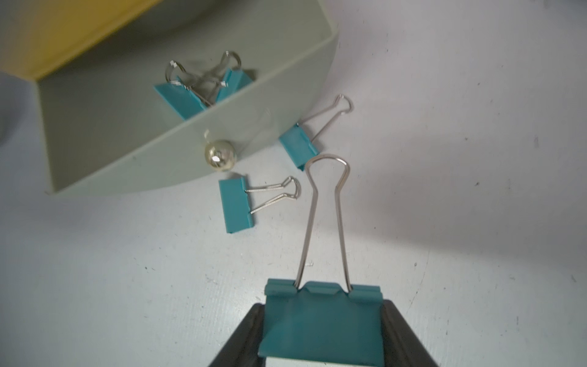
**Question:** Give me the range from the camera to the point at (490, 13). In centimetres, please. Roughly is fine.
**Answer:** 18

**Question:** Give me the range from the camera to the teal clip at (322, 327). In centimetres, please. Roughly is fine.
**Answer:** 7

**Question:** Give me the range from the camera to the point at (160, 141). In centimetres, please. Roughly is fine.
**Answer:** 12

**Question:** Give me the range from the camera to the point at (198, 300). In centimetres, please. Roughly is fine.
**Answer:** 21

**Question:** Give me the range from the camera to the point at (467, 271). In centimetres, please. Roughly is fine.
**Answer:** 16

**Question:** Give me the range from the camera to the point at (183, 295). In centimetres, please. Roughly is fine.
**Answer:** 21

